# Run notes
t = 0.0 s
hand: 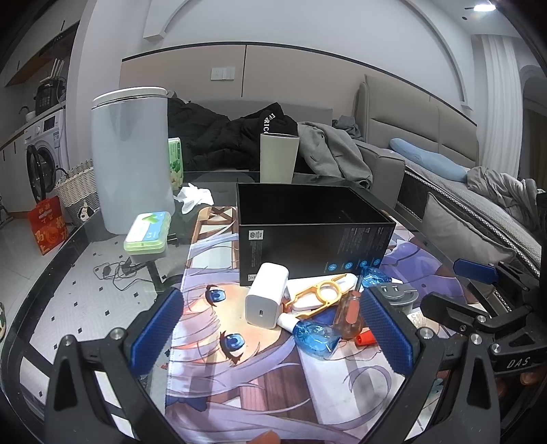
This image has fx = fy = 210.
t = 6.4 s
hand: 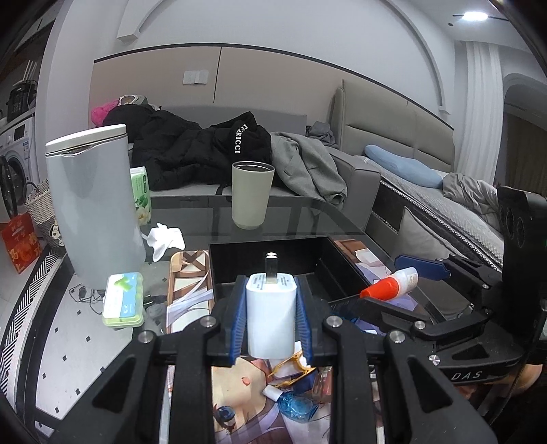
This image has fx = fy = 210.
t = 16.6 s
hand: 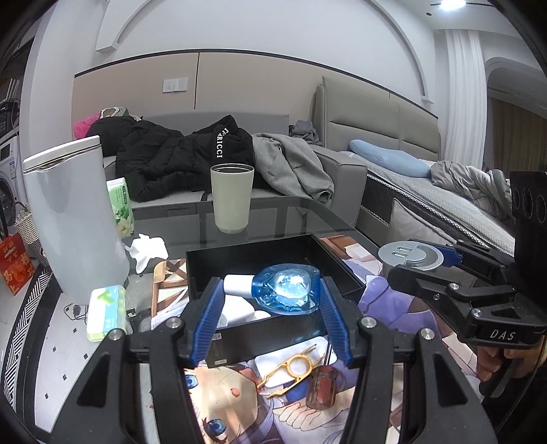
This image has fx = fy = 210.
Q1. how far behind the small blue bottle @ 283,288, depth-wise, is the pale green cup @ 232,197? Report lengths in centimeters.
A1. About 27.3 cm

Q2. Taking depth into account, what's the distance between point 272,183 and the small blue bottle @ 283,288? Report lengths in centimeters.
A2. About 80.1 cm

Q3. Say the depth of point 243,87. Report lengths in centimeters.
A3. About 121.3 cm

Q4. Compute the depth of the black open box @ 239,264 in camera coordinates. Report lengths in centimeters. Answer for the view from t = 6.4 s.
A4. About 28.1 cm

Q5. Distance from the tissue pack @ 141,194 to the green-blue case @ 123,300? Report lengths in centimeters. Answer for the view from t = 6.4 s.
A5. About 24.1 cm

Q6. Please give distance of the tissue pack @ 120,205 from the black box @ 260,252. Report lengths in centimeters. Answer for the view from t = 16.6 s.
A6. About 29.4 cm

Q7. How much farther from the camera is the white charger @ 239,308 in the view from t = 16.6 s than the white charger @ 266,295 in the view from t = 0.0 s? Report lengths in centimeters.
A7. 6.6 cm

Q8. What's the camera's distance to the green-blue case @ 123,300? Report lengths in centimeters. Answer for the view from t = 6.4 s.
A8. About 18.8 cm

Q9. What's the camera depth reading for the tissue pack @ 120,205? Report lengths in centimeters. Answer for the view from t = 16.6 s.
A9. About 32.8 cm

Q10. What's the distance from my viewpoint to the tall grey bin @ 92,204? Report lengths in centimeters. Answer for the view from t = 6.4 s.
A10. About 18.7 cm

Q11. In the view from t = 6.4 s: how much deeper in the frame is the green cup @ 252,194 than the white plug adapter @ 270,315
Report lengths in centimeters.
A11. About 30.0 cm

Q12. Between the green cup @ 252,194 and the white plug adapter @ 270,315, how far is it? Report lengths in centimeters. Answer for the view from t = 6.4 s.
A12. About 32.0 cm

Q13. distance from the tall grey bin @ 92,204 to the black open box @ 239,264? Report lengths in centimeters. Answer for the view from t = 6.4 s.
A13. About 21.6 cm

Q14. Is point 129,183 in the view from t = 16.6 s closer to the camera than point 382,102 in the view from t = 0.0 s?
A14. Yes

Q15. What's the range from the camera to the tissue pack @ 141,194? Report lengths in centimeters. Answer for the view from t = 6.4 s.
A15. About 35.6 cm

